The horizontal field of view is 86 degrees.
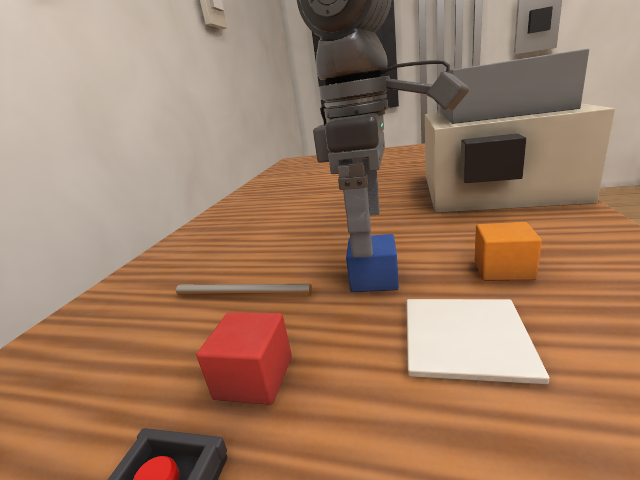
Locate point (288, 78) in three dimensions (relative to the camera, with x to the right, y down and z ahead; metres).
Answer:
(-0.268, -1.375, 2.913)

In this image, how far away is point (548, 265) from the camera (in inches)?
15.47

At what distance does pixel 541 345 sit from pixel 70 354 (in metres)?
0.46

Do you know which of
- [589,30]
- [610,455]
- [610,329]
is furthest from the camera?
[589,30]

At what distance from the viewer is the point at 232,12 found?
78.09 inches

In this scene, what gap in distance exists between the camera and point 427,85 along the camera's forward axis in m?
0.31

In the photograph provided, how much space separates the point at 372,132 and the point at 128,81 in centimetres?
125.0

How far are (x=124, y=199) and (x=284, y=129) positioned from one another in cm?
180.3

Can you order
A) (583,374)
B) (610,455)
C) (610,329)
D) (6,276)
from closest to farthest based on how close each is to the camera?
(610,455)
(583,374)
(610,329)
(6,276)

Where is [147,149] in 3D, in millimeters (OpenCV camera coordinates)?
(-648, -340, 1284)

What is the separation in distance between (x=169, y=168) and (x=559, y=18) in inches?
109.88

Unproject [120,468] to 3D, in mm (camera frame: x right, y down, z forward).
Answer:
(-125, 143, 214)

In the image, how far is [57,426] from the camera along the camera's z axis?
28.0 cm

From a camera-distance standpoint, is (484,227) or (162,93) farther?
(162,93)

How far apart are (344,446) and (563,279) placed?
0.29 metres

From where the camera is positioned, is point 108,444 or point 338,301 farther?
point 338,301

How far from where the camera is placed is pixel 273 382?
269 mm

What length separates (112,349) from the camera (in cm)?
36.5

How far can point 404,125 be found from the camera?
9.704ft

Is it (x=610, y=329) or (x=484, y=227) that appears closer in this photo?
(x=610, y=329)

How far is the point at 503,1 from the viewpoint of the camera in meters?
2.47

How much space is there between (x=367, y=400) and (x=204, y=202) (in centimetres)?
152.1

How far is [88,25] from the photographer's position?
3.486ft
